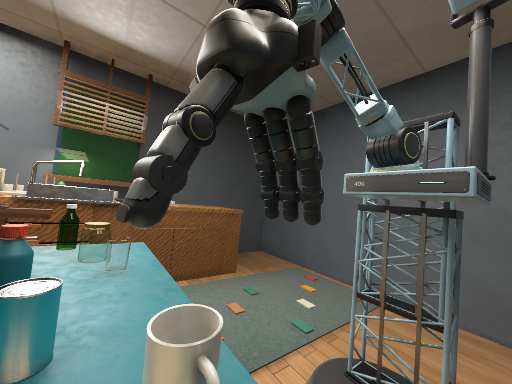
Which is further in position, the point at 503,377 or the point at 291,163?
the point at 503,377

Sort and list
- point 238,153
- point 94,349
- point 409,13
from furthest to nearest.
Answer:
1. point 238,153
2. point 409,13
3. point 94,349

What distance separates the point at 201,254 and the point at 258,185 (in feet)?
6.90

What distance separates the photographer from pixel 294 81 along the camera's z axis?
0.643 ft

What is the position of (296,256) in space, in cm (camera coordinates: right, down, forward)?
(71.1, 113.3, 366.2)

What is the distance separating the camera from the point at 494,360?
1.57 m

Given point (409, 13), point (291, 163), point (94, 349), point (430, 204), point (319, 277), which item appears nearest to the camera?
point (291, 163)

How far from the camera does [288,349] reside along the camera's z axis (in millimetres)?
1463

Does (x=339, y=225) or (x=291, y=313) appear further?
(x=339, y=225)

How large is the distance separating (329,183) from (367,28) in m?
1.94

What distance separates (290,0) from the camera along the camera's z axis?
0.662 feet

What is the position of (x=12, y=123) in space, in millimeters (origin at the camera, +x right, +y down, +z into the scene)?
(-2694, -758, 2306)

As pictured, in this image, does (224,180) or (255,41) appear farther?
(224,180)

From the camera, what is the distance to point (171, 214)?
2.43m

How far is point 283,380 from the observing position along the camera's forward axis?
1.22 meters

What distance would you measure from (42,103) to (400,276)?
463.4 centimetres

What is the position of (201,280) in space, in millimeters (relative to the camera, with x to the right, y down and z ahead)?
(-675, 1096, 2581)

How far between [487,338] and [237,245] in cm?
263.1

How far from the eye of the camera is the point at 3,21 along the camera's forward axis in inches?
87.54

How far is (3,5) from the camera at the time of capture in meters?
2.02

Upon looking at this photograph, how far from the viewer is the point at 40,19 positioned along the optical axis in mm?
2151

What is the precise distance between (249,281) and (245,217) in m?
1.67

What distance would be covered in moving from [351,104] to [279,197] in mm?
578
